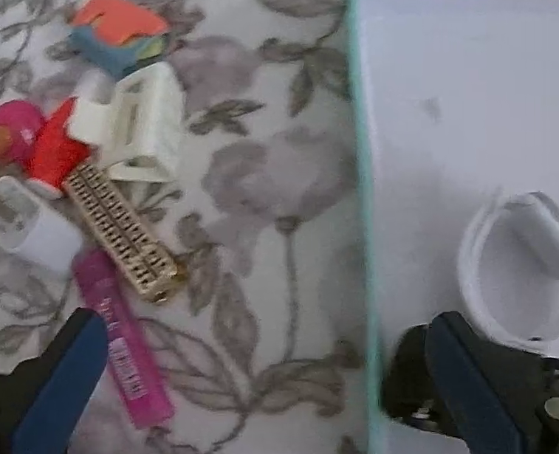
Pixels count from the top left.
[request] Compared with point (91, 77), is point (537, 120) closer to the camera?
[reply] yes
[request] Quick one: depth of point (530, 111)? (Unit: centimetres)
[reply] about 18.3 centimeters
[request] Is it the case that point (463, 51) lies farther from the camera than the white case near (525, 273)?
[reply] yes
[request] Depth reading at point (450, 330)? (Unit: centimetres)
[reply] about 9.8 centimeters
[request] What's the distance to point (126, 362) from the camera position? (Unit: centimetres)
[reply] about 17.3 centimeters
[request] Distance of point (179, 342) from the lens? (Unit: centimetres)
[reply] about 18.3 centimeters
[request] So how far is point (91, 77) from the white case near (525, 273)? (Unit: centimetres)
[reply] about 23.2 centimeters
[request] How distant is point (126, 362) from point (463, 51)? (Unit: centimetres)
[reply] about 21.0 centimeters
